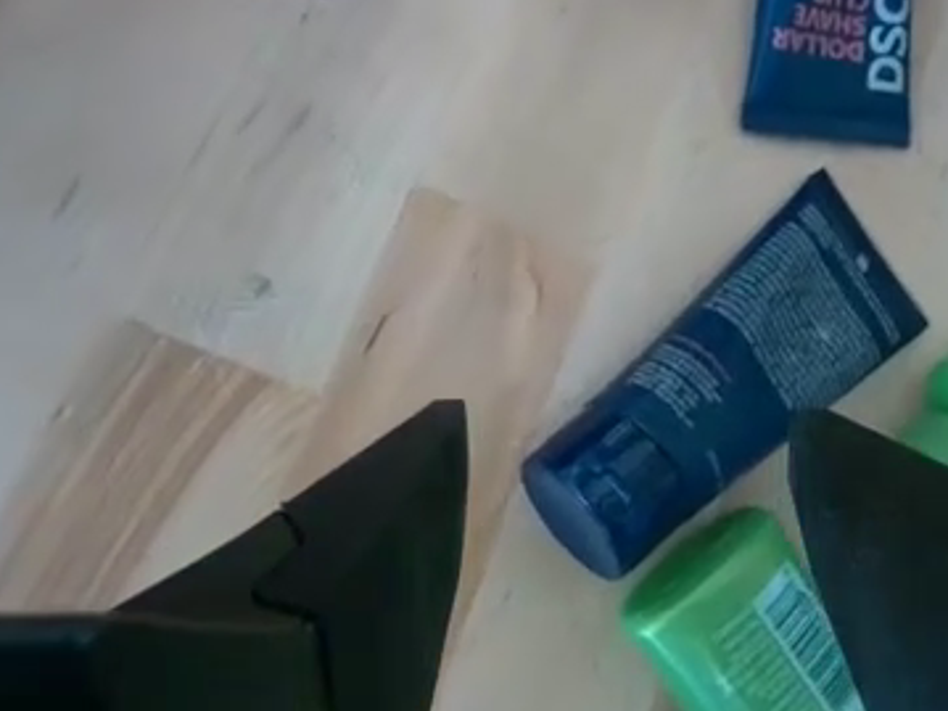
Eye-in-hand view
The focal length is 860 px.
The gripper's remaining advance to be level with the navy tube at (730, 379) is 5 cm.
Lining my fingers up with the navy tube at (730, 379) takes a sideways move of 2 cm right.
